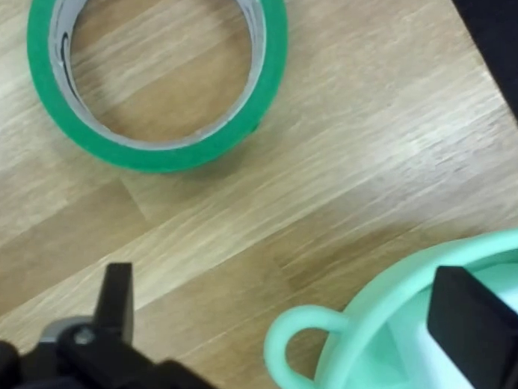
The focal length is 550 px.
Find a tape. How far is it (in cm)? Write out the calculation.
Location: (45, 43)
Endpoints: (28, 59), (285, 59)
Size in the image = 285 - 28 = 257 px
Real size ≈ 9.8 cm
Distance = focal length × real size / size in the image = 550 × 9.8 / 257 = 21.0 cm
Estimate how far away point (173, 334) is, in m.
0.241
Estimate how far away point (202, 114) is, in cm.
23.4
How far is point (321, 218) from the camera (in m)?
0.235
